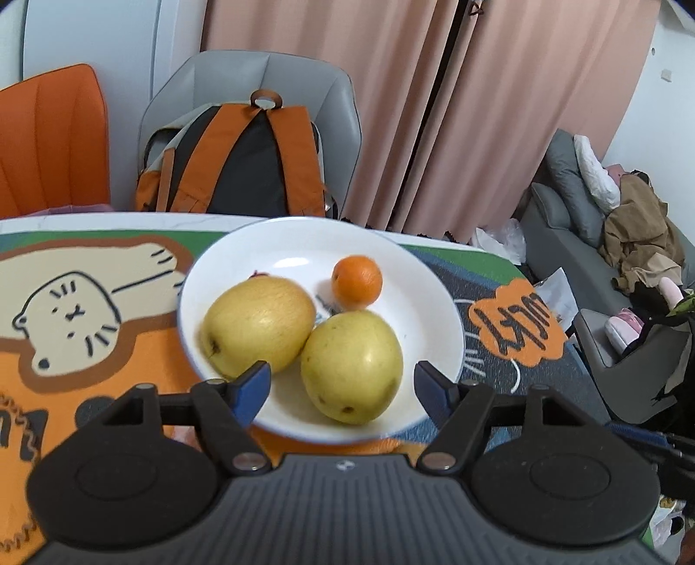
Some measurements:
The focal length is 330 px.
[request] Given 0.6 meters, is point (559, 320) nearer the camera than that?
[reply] No
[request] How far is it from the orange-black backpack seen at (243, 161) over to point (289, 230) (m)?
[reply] 0.314 meters
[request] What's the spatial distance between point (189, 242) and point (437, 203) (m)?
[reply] 1.559 meters
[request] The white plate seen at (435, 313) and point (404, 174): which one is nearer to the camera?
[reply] The white plate seen at (435, 313)
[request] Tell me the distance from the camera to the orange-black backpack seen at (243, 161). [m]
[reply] 0.516 meters
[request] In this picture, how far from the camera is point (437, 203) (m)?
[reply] 1.648 meters
